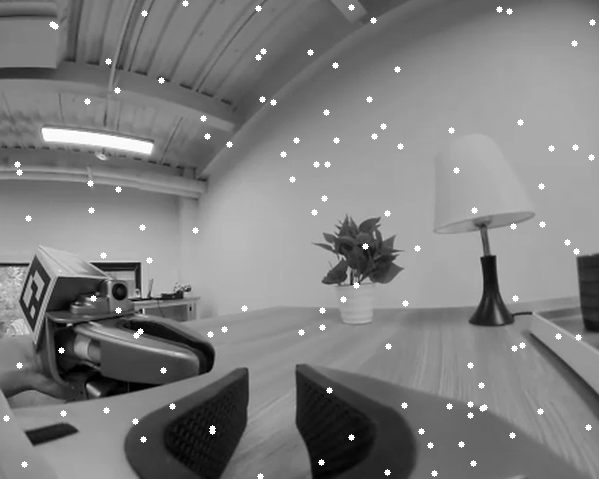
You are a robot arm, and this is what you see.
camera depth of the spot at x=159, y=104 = 155cm
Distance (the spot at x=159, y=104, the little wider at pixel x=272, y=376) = 240cm
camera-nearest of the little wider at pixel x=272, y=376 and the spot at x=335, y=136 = the little wider at pixel x=272, y=376
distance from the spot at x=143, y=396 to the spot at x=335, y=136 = 161cm
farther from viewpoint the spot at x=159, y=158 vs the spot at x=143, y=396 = the spot at x=159, y=158
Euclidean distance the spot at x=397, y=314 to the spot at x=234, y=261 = 184cm
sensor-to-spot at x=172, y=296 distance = 198cm
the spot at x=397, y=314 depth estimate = 54cm
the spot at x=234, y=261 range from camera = 210cm
